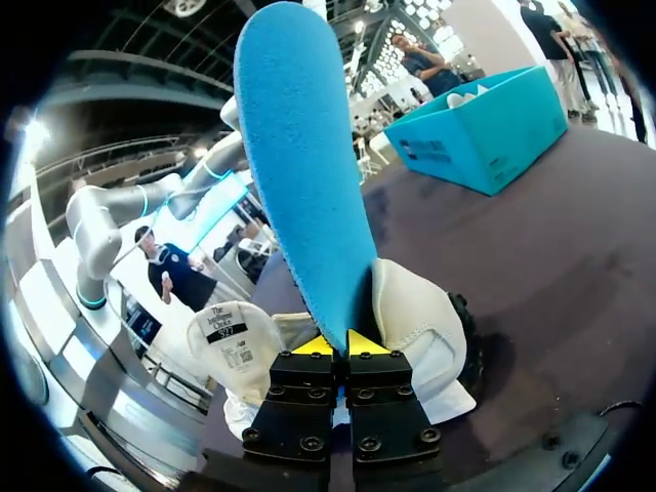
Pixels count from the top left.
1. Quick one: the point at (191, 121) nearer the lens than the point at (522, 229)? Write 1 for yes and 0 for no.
0
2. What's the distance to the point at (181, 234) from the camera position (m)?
1.92
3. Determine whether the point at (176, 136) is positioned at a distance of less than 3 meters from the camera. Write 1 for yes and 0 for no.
0
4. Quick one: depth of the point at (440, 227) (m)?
0.29
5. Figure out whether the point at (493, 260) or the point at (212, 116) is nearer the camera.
point at (493, 260)
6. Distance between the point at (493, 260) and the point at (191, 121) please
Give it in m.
6.99
